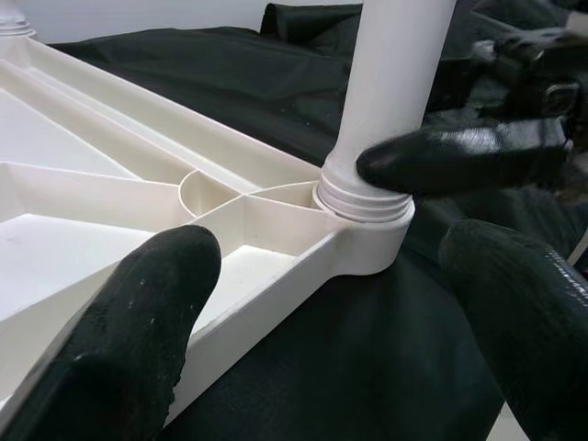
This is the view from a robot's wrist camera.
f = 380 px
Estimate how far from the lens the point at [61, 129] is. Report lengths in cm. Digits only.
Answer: 27.5
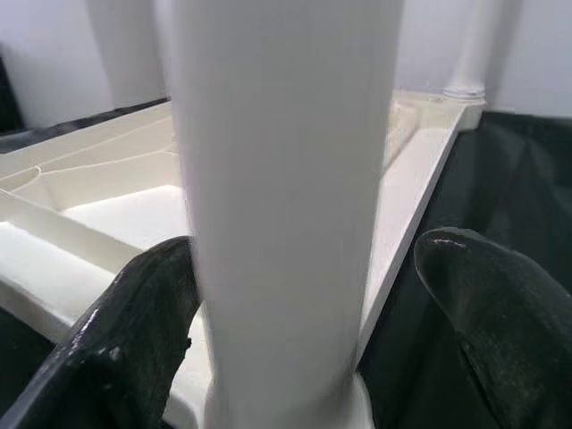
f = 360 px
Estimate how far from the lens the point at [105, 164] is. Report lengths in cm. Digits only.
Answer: 29.4
